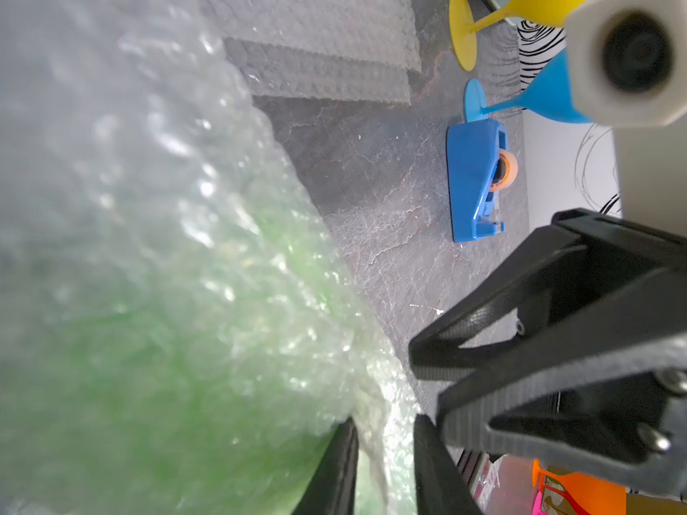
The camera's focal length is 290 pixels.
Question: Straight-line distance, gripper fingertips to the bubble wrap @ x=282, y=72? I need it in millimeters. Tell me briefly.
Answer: roughly 159mm

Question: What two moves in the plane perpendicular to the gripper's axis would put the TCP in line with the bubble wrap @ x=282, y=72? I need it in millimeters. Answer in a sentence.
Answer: Move the gripper 52mm left and 102mm up.

